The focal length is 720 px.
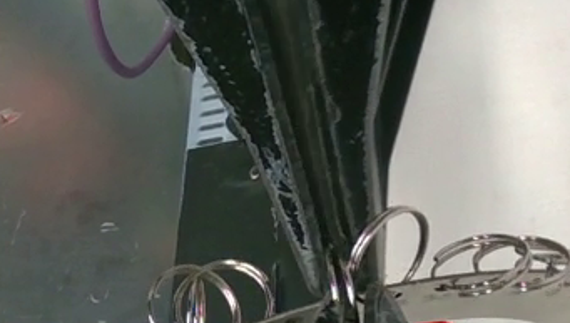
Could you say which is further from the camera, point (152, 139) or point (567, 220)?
point (152, 139)

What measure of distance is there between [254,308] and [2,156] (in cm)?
24.6

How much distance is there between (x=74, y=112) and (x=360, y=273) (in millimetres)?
423

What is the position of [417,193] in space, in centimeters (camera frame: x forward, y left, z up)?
(40.7, -7.6, -1.8)

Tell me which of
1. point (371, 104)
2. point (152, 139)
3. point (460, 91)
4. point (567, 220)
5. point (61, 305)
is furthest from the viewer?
point (152, 139)

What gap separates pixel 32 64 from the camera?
0.58 metres

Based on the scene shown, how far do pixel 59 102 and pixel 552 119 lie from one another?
349mm

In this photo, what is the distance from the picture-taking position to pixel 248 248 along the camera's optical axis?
0.43 metres

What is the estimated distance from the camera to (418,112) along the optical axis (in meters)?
0.43

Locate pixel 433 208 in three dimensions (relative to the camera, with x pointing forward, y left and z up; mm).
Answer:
(398, -84, -26)

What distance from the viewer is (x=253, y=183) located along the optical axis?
450mm

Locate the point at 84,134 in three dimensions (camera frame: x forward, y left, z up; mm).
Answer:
(524, 138, 17)

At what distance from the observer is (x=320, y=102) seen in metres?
0.14

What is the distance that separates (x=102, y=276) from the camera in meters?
0.46

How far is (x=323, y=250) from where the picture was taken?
0.495 ft

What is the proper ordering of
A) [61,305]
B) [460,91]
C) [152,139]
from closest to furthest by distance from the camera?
[460,91] → [61,305] → [152,139]

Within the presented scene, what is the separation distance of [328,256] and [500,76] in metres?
0.31

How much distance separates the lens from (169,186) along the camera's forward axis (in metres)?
0.47

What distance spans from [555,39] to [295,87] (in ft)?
1.09

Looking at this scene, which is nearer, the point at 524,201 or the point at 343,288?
the point at 343,288

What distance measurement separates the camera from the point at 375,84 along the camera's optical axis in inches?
5.29

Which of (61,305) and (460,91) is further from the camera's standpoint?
(61,305)

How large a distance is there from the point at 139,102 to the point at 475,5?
23.7cm
